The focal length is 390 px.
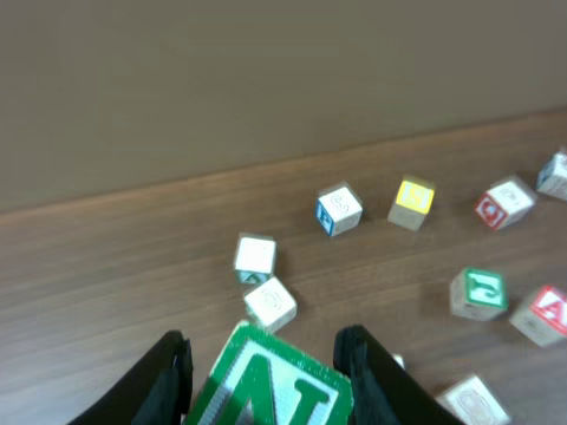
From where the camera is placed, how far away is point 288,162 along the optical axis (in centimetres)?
40.9

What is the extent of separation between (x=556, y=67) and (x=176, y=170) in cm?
40.9

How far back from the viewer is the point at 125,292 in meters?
0.327

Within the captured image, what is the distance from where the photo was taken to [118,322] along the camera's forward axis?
312 mm

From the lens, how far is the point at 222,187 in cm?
39.0

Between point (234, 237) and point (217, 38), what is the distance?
6.73 inches

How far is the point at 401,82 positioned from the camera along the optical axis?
14.51 inches

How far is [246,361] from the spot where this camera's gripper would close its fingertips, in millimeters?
14

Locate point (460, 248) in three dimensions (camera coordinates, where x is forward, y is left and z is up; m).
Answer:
(0.354, -0.159, -0.033)

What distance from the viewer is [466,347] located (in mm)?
305

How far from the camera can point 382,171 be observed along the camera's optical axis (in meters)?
0.403

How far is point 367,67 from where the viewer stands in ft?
1.127

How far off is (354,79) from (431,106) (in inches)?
4.23

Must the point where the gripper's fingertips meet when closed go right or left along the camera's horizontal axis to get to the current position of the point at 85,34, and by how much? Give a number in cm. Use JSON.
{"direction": "left", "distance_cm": 12.9}

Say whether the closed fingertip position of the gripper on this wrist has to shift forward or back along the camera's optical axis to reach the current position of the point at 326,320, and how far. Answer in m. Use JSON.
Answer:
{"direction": "forward", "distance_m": 0.221}

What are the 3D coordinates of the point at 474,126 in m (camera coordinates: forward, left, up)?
(0.440, -0.214, 0.096)

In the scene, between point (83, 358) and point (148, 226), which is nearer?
point (83, 358)

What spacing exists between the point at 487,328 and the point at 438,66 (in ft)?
0.775

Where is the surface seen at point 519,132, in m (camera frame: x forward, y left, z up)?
(0.435, -0.261, 0.088)

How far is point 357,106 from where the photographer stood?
379 mm

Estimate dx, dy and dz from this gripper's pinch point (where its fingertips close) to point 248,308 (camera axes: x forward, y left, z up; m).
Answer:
(0.223, 0.024, -0.046)

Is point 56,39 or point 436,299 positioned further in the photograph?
point 436,299

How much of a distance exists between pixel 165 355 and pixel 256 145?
32.6cm

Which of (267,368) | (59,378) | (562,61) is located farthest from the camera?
(562,61)

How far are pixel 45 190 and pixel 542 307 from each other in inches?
17.45

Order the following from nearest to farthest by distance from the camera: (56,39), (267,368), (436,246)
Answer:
(267,368) < (56,39) < (436,246)

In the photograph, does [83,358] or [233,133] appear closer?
[83,358]
